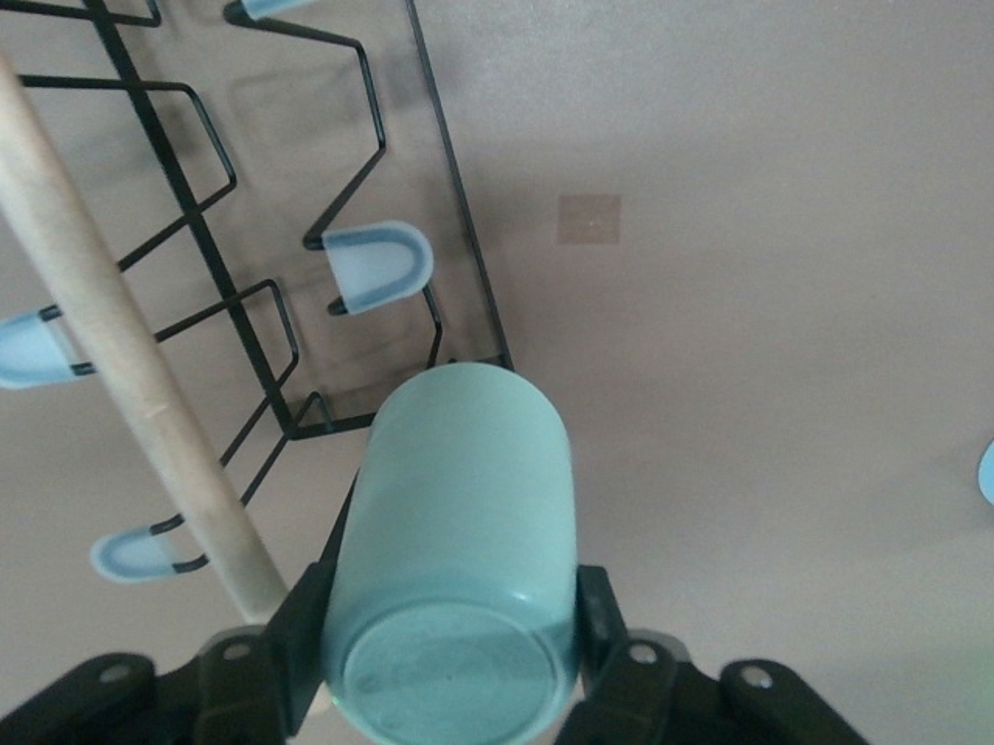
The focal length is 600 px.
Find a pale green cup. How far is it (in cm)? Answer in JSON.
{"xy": [451, 644], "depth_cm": 12.3}
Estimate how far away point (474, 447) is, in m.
0.16
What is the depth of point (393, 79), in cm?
26.3
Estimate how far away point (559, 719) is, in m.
0.28
